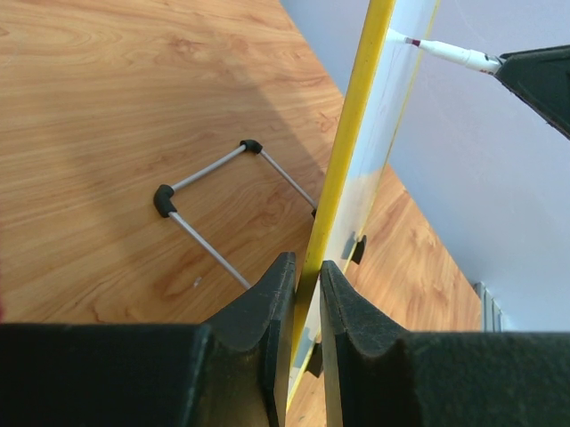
(1) How far does point 71,143 lie from the point of view of this shot?
Solution: Approximately 0.248 m.
(2) Say how much deeper point 448,286 sits than point 358,169.
Solution: Depth difference is 0.471 m.
(3) How far back from the lens is point 12,144?
Solution: Depth: 0.221 m.
(4) how far away is point 402,368 from the camera in this shot
Solution: Somewhere near 0.036 m.
